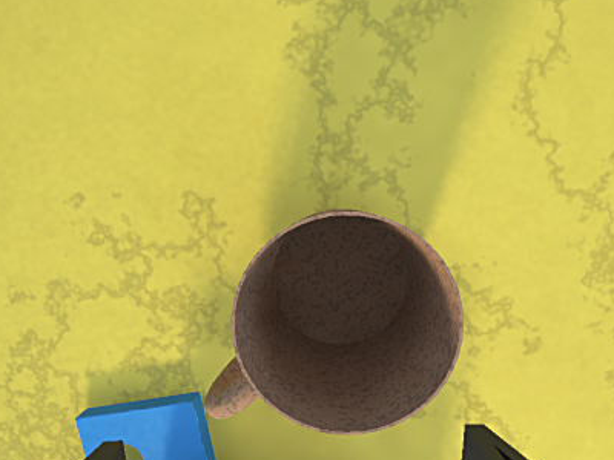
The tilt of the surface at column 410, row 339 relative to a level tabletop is 89°.
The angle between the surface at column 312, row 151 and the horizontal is 0°.
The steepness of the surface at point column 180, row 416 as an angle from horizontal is 0°.
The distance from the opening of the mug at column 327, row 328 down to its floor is 8 cm.
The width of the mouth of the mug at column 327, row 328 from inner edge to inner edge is 7 cm.
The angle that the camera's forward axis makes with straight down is 5°.
